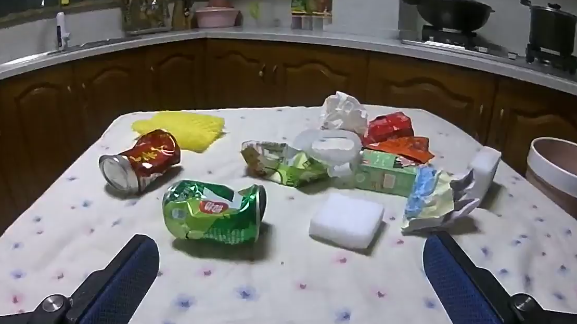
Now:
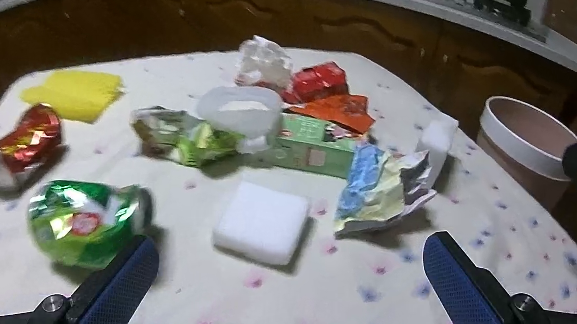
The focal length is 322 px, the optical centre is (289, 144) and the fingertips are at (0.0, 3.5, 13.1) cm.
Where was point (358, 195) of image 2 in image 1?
[420, 199]
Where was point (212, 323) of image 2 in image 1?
[307, 285]
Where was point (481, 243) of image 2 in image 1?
[518, 243]
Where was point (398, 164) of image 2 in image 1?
[449, 177]
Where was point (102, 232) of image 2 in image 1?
[230, 212]
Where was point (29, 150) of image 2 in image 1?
[151, 162]
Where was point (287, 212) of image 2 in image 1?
[367, 213]
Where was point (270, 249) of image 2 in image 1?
[354, 235]
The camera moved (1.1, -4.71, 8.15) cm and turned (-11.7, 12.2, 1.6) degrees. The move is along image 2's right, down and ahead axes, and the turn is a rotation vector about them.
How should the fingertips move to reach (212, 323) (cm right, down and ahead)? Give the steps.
In image 1: (307, 285)
Lens distortion: too large to triangulate
Depth by eye ≈ 16.7 cm
Right of the camera ≈ -4.6 cm
Down from the camera ≈ 10.8 cm
From the fingertips = (right, down, depth) - fingertips = (-4.6, 10.8, 16.7) - (0.0, 3.5, 13.1) = (-4.6, 7.3, 3.6) cm
Is that point where the fingertips would close? no
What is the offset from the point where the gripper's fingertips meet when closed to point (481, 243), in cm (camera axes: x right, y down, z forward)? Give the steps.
In image 1: (518, 243)
Lens distortion: too large to triangulate
Depth by eye ≈ 23.0 cm
Right of the camera ≈ 16.4 cm
Down from the camera ≈ 8.5 cm
From the fingertips = (right, down, depth) - fingertips = (16.4, 8.5, 23.0) - (0.0, 3.5, 13.1) = (16.4, 5.0, 9.9) cm
Is that point where the fingertips would close? no
